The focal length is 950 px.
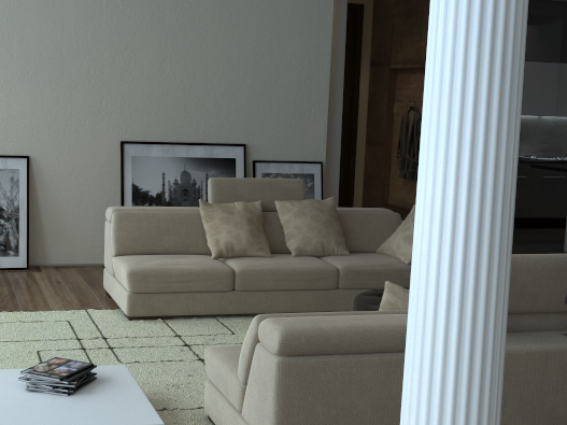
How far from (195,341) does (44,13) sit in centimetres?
362

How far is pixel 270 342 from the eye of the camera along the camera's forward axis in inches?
147

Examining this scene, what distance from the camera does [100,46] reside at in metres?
8.34

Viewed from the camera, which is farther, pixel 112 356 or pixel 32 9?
pixel 32 9

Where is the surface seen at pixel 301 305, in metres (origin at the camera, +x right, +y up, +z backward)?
(0.13, -0.67, -6.91)

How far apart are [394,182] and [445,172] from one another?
411 inches

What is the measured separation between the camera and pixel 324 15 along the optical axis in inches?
356

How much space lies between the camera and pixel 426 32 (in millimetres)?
11053

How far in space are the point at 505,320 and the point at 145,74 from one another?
23.4 ft

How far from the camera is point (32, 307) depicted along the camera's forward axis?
681 cm

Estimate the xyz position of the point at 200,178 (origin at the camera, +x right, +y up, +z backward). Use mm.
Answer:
(-762, 317, -8734)

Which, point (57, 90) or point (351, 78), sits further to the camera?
point (351, 78)

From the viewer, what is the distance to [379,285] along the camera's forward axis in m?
7.09

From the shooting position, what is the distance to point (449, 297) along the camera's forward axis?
1.67 meters

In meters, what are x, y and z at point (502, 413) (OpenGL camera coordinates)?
(0.90, -0.83, -4.03)

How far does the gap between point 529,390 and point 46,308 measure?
152 inches

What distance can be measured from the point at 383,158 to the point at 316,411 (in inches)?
336

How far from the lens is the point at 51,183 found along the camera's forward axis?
8339 mm

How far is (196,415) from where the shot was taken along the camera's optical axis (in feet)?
15.3

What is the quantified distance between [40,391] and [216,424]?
830 mm

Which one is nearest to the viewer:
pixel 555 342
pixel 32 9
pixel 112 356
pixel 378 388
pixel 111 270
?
pixel 378 388

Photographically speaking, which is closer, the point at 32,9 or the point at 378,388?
the point at 378,388

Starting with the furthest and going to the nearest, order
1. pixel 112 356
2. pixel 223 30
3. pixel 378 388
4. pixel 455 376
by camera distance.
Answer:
pixel 223 30, pixel 112 356, pixel 378 388, pixel 455 376
